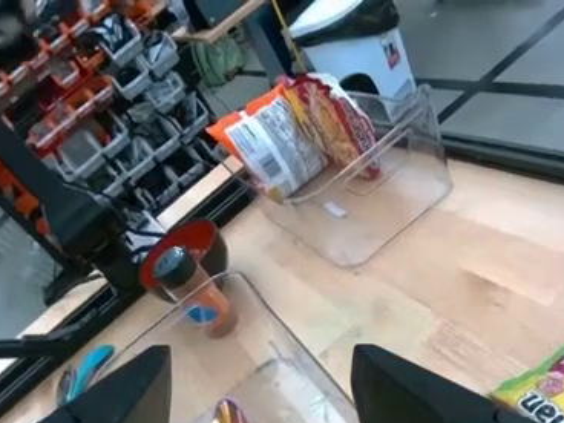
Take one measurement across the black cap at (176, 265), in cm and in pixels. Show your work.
Actual span ≈ 4.0 cm
Edges: (160, 282), (188, 254)
Span in the image = √((188 - 160)² + (282 - 254)²) = 40 px
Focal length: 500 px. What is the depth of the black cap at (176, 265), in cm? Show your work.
Depth = focal length · actual span / span in the image = 500 · 4.0 / 40 = 50.0 cm
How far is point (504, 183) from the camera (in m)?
0.461
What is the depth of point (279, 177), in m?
0.622
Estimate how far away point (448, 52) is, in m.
2.441
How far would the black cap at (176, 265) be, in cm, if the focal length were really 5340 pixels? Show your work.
Depth = focal length · actual span / span in the image = 5340 · 4.0 / 40 = 534.0 cm
